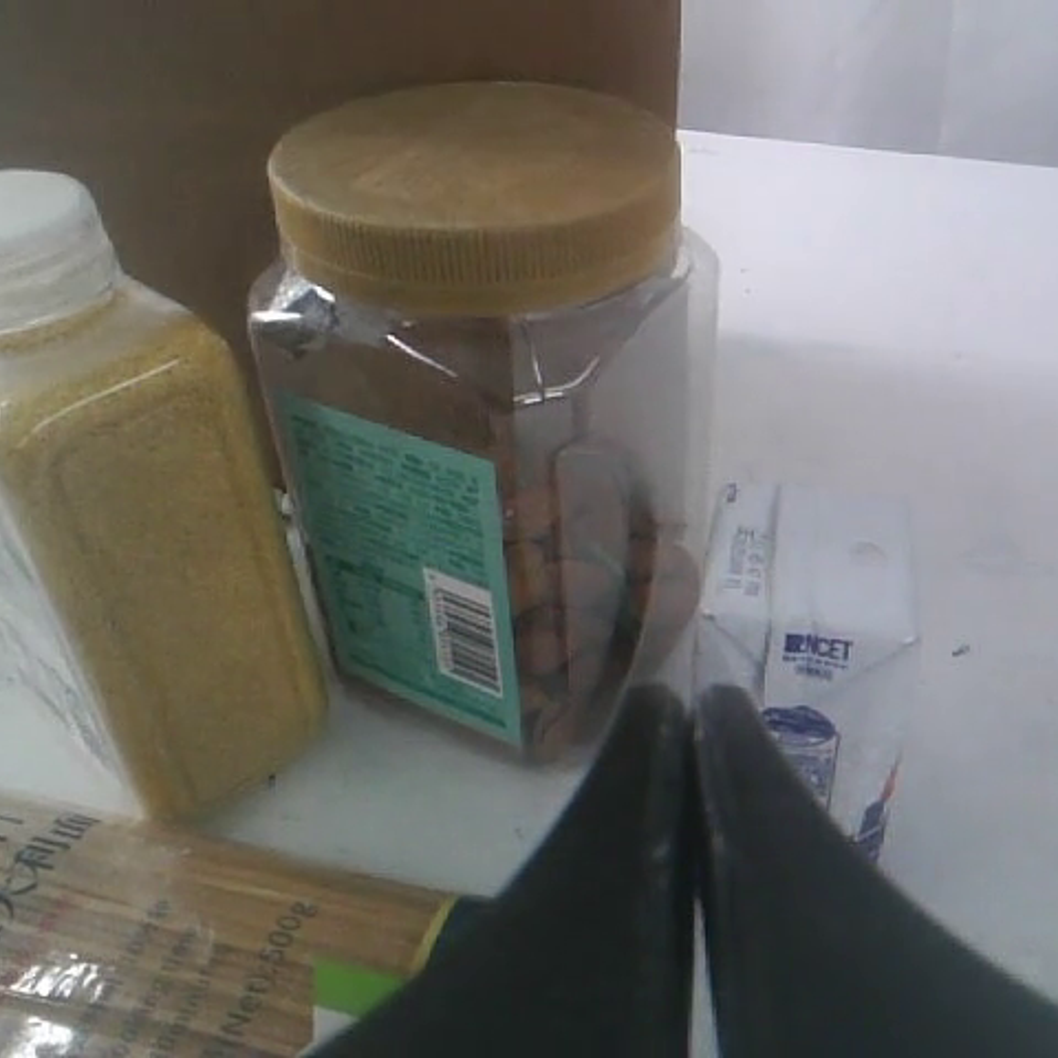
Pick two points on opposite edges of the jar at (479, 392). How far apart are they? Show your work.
Actual span ≈ 17.5 cm
Endpoints: (463, 724), (494, 84)
Span in the image = √((494 - 463)² + (724 - 84)²) = 641 px
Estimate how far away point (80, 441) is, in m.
0.221
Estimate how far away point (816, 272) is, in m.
0.568
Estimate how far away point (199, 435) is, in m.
0.241
